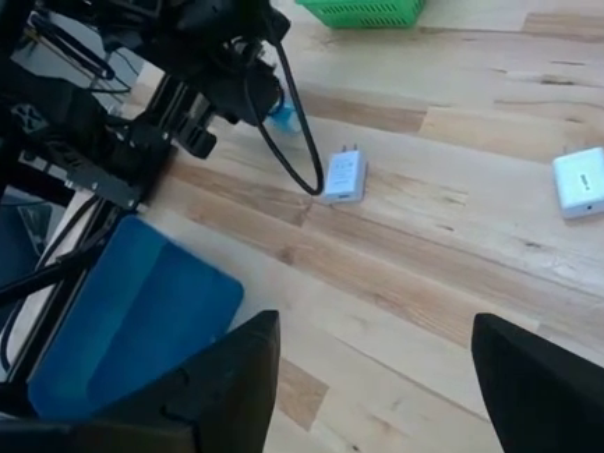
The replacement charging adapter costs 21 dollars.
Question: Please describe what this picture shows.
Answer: The picture shows a light wooden surface with two small white devices, a blue tray, part of a green basket and a black robotic arm with cables, viewed from above a dark gripper.

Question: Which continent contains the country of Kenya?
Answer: Africa

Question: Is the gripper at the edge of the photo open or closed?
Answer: The gripper is open.

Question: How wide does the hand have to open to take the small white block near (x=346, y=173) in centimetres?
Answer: 4.1

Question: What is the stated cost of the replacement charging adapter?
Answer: 21 dollars

